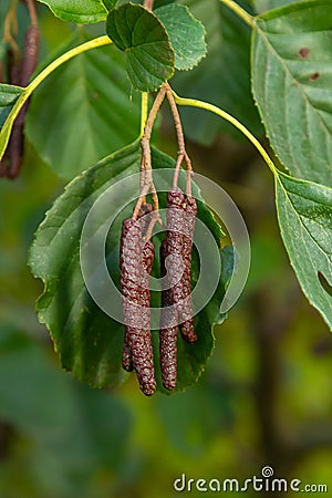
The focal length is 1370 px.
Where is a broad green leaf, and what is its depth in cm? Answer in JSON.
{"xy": [70, 290], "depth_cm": 32.5}
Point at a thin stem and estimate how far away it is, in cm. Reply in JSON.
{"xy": [147, 157], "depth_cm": 29.2}
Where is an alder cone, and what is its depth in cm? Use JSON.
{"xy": [177, 281], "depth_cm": 29.1}
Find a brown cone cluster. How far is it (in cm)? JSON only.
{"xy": [170, 290], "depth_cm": 29.1}
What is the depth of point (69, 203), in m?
0.318
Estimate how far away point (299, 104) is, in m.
0.349
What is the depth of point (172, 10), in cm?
30.4
